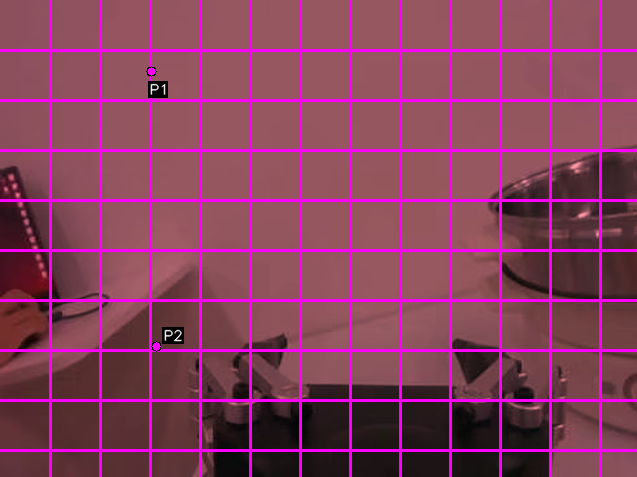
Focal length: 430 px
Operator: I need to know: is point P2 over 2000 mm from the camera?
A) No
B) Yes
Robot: A) No
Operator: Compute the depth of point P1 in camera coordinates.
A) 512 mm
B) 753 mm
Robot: B) 753 mm
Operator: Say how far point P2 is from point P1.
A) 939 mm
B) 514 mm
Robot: B) 514 mm
